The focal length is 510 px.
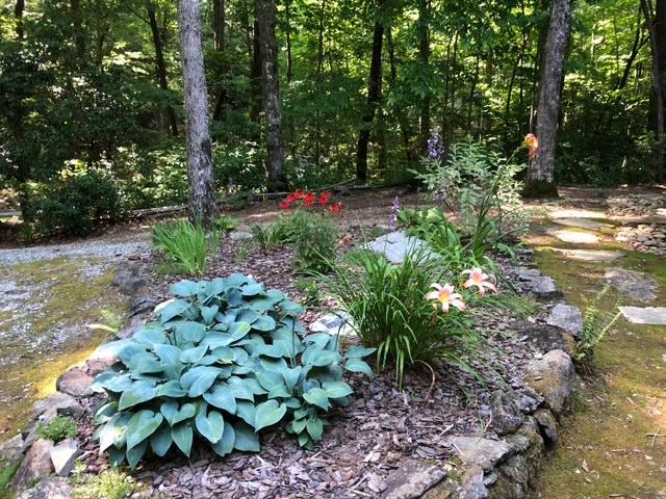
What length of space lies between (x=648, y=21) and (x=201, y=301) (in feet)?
28.5

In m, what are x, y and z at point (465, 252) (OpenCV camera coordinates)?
(0.82, 0.02, 3.14)

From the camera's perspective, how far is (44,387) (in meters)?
2.97

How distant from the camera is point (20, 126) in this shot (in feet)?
27.3

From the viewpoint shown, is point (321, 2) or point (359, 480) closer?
point (359, 480)

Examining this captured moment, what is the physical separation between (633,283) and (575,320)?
1.20 m

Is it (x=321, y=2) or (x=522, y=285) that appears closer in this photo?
(x=522, y=285)

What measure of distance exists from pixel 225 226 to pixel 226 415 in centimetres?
351

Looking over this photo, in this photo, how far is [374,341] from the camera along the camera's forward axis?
2.21 meters

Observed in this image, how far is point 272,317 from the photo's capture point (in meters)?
2.44

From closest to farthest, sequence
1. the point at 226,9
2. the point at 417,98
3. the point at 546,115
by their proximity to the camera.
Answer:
the point at 546,115, the point at 417,98, the point at 226,9

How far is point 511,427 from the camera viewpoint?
1908mm

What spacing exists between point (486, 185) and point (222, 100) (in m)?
8.76

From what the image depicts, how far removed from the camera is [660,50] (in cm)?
827

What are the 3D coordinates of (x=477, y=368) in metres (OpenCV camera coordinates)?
(0.63, 0.52, 2.21)

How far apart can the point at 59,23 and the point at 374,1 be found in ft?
17.3

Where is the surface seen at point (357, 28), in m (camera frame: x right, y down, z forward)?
(0.51, -4.62, 10.58)

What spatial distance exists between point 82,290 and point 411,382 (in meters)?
3.40

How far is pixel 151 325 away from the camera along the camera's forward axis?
236cm

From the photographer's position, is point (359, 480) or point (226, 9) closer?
point (359, 480)

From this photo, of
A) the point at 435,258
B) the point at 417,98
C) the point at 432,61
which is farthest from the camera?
the point at 432,61

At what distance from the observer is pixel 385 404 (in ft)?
6.46

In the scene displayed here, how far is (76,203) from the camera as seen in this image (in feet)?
24.1
